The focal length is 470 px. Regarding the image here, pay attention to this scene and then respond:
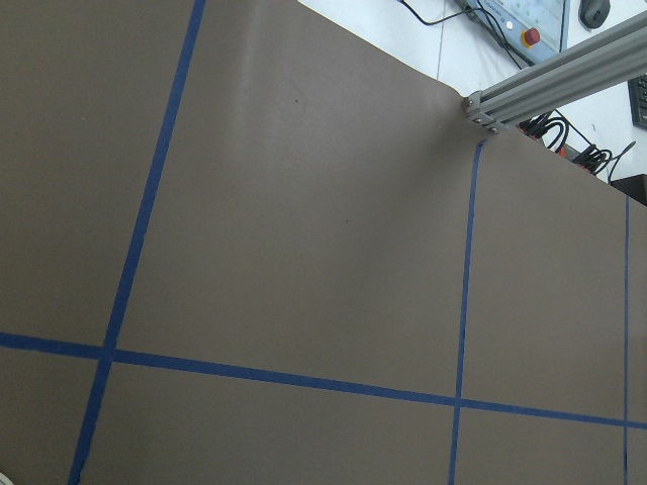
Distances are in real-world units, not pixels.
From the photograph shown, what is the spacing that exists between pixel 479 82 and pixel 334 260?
532mm

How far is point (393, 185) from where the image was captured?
559 millimetres

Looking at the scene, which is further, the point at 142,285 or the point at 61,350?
the point at 142,285

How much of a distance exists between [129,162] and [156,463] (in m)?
0.253

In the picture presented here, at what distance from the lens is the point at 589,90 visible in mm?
540

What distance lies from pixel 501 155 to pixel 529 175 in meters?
0.064

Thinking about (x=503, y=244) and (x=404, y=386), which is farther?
(x=503, y=244)

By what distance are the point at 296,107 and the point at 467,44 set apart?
0.488 metres

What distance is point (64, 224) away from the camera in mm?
371

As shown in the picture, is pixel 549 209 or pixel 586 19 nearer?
pixel 549 209

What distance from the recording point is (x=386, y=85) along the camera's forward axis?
57.2 centimetres

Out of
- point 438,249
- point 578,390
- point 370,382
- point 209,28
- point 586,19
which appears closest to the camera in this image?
point 209,28

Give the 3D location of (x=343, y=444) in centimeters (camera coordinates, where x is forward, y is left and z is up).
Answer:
(47.9, -2.0, -20.3)

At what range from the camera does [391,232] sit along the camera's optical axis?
548mm

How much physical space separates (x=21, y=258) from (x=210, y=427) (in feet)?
0.677

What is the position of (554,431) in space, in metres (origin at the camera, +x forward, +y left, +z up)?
(0.661, -0.325, -0.264)

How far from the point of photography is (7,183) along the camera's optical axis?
1.162ft

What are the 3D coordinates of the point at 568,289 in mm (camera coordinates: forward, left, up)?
(723, -376, -68)

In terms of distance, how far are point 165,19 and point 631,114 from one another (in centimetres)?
113.8

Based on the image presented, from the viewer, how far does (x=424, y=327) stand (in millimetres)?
557

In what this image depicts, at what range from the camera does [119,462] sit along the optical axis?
37.1 cm

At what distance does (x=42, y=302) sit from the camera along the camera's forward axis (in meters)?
0.357

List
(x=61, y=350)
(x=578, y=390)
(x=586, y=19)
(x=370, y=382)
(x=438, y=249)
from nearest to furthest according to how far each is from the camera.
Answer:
(x=61, y=350), (x=370, y=382), (x=438, y=249), (x=578, y=390), (x=586, y=19)
